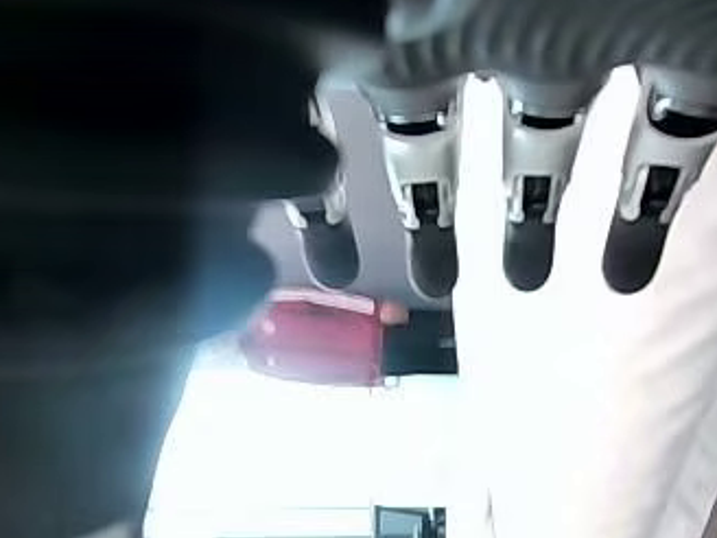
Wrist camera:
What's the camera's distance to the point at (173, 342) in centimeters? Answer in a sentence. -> That's 7.1 centimetres.
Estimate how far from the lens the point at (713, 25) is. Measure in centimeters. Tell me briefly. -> Roughly 9.2 centimetres.
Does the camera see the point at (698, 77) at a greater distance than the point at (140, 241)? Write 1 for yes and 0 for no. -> 1
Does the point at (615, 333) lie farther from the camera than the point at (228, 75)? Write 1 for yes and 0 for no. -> 1
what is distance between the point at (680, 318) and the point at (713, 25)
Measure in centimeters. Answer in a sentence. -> That's roughly 46.6 centimetres.
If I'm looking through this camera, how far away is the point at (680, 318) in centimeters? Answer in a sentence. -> The camera is 50.8 centimetres from the point at (680, 318).
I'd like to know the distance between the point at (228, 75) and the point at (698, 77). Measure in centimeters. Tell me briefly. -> Looks like 7.0 centimetres.
